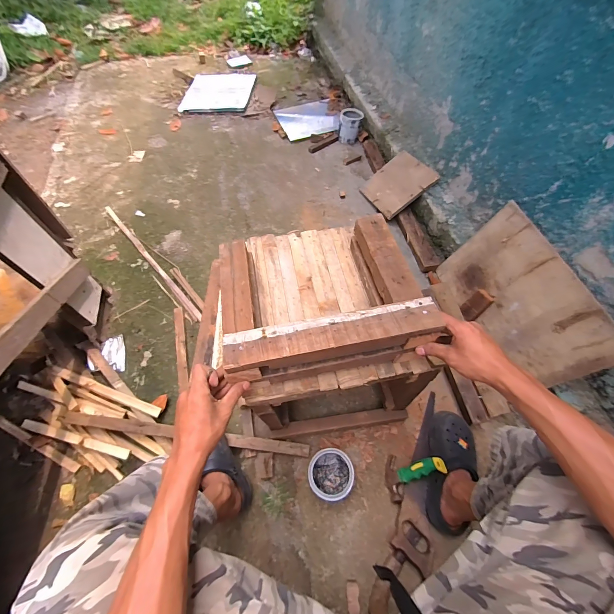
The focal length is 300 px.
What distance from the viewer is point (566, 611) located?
324mm

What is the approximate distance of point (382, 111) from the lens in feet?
4.888

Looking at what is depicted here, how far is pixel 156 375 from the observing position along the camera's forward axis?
0.974 m

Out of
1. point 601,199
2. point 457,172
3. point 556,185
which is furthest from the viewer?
point 457,172

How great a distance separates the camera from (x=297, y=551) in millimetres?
743

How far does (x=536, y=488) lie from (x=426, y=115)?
132.6 cm

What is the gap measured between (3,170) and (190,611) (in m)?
0.944

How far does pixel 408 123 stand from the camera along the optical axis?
1.367 m

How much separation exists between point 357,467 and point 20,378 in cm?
107.3

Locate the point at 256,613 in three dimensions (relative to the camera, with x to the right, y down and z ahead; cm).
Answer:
(-6.6, 39.8, 38.8)

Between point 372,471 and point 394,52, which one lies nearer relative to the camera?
point 372,471

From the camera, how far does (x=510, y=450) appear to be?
0.585 metres

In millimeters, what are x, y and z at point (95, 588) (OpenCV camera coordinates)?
(-221, 293, 312)

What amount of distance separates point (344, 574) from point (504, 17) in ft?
4.813

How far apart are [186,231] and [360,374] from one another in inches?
42.67

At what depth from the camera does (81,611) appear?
0.973 feet

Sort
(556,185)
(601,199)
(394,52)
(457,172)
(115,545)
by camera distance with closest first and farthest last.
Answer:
(115,545)
(601,199)
(556,185)
(457,172)
(394,52)

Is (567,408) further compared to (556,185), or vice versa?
(556,185)

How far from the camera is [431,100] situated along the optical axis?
3.847ft

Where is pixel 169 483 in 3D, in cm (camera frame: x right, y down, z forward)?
(-16.8, 21.6, 36.6)

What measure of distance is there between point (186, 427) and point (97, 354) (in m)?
0.784

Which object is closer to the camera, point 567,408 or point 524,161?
point 567,408

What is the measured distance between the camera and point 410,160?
1266 millimetres
